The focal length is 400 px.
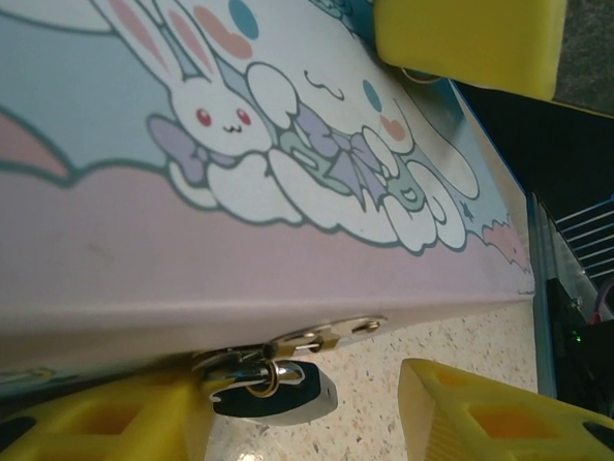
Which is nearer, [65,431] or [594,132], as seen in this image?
[65,431]

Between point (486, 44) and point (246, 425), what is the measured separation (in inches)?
4.47

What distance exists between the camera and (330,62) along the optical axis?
0.078 metres

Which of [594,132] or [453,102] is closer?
[453,102]

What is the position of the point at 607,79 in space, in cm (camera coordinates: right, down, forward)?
(6.0, -3.0, 8.1)

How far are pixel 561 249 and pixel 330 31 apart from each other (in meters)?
0.613

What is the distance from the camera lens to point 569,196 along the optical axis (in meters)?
0.595

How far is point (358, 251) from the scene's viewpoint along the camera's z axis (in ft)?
0.201

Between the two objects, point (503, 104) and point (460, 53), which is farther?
point (503, 104)

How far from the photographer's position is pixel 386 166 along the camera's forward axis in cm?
7.7

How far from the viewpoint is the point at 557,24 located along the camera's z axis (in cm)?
7.6

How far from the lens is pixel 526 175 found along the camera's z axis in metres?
0.604

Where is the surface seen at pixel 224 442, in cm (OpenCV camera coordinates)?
(-2.2, 5.8, 10.9)

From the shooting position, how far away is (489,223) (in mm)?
103

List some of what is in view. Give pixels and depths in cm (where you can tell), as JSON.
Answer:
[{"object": "pale blue cartoon tin", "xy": [176, 190], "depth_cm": 4.2}, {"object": "padlock", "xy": [279, 392], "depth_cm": 8.2}, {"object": "metal hasp", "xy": [326, 335]}]

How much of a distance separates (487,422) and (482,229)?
0.044 metres

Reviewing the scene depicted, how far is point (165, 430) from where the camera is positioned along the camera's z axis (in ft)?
0.205

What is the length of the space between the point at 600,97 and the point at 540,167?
58.6cm
